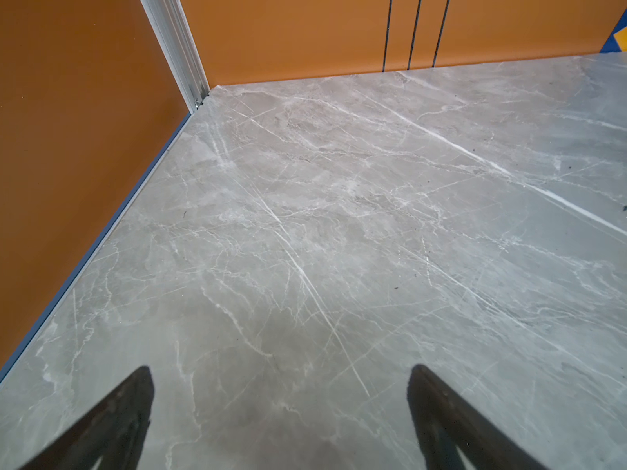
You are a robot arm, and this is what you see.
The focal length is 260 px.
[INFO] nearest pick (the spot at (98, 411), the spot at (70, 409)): the spot at (98, 411)
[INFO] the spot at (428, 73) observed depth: 39 cm
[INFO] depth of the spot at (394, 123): 33 cm
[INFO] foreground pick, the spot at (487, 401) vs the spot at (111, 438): the spot at (111, 438)
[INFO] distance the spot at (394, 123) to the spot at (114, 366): 36 cm
